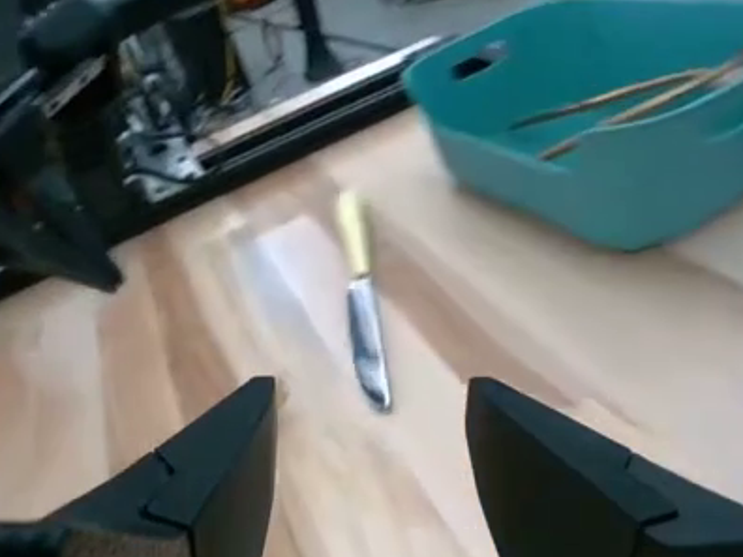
How much up or down, in gripper terms, separates the jaws' aim from the teal bin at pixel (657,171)? [millimetres] -> A correction of 13 millimetres up.
From the wrist camera view, how far is the knife from the fingertips? [millimetres] -> 257 millimetres from the fingertips.
Lateral shift needed to align the end effector with the teal bin? [millimetres] -> Around 146 millimetres to the right.
